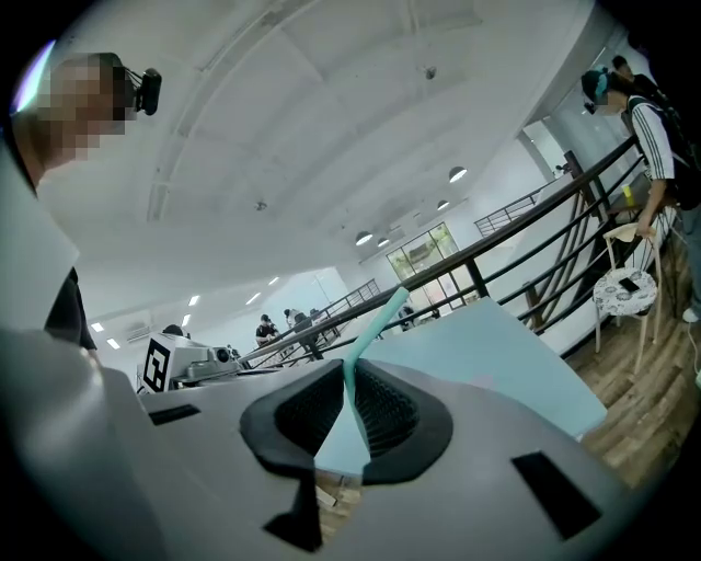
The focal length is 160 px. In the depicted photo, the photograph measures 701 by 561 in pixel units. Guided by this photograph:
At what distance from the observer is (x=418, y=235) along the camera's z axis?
6663mm

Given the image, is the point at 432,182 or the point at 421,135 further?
the point at 432,182

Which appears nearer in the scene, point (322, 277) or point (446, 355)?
point (446, 355)

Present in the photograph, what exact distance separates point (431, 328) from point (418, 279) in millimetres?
312

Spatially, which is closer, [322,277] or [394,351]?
[394,351]

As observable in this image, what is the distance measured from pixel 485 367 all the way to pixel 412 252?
6.877 meters

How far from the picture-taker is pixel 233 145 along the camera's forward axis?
1661 millimetres

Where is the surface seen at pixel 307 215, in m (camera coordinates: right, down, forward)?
(-1.162, -1.786, 4.399)

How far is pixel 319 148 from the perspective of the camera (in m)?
2.613

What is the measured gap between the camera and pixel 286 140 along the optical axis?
212.2cm

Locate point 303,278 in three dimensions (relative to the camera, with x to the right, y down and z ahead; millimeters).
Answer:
(-1763, 4, 6384)

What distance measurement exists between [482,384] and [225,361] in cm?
58.6

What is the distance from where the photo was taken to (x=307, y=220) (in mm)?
4625

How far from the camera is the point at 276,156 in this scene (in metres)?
2.301

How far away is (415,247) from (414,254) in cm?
33.5

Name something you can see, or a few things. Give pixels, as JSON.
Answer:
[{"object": "teal straw", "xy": [374, 321]}]

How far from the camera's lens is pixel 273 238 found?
4.092 meters

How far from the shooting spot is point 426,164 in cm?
434.9
